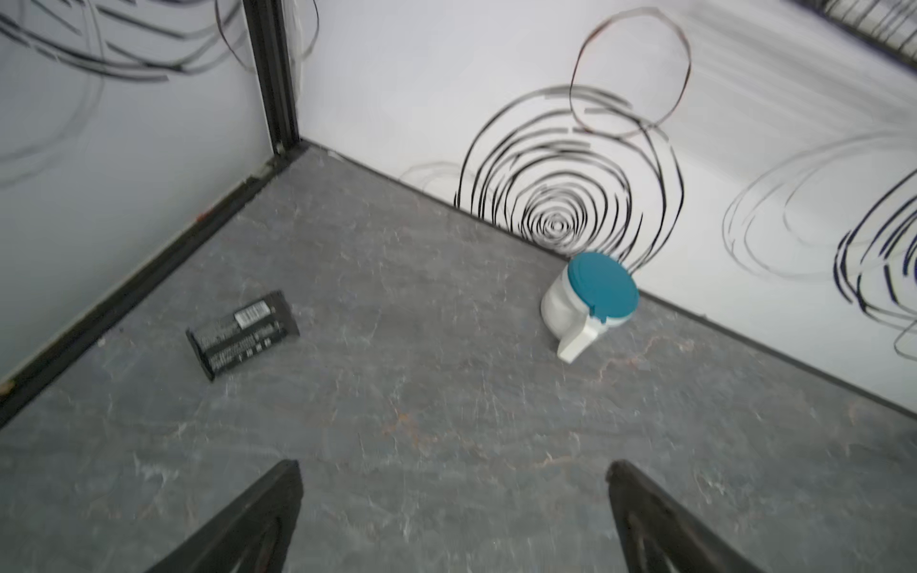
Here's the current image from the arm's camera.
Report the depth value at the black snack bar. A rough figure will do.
287 millimetres
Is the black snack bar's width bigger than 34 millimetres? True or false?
true
